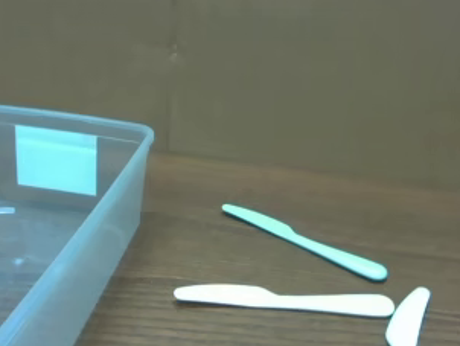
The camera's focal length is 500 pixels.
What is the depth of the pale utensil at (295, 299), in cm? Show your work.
Physical size ≈ 17.8 cm
Edges: (174, 291), (393, 307)
Apparent size = √((393 − 174)² + (307 − 291)²) = 220 px
Distance = focal length × physical size / apparent size = 500 × 17.8 / 220 = 40.5 cm
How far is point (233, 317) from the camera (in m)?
0.377
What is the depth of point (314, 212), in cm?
53.9
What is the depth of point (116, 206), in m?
0.355
